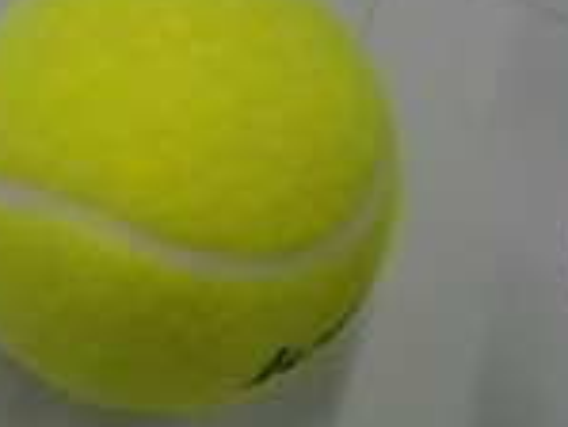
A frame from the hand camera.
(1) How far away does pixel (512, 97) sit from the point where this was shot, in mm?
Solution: 185 mm
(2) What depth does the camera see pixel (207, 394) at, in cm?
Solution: 10.6 cm
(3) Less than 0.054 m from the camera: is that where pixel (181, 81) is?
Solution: nope
